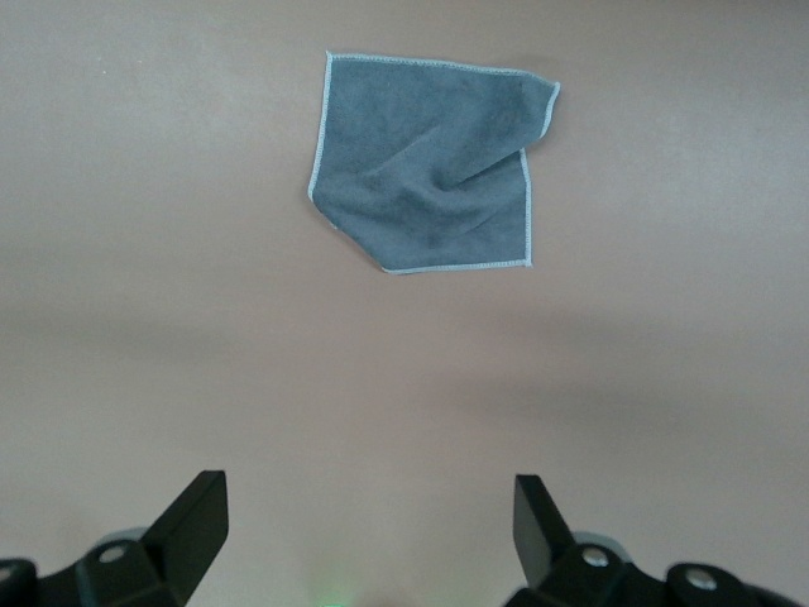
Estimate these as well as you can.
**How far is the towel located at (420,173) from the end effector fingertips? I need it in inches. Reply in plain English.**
15.9 in away.

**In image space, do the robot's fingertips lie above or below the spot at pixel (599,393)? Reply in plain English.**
In the photo, the robot's fingertips are below the spot at pixel (599,393).

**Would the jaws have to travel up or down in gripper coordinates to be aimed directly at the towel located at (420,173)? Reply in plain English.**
Move up.

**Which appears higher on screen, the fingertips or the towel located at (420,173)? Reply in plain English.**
In the picture, the towel located at (420,173) appears higher than the fingertips.

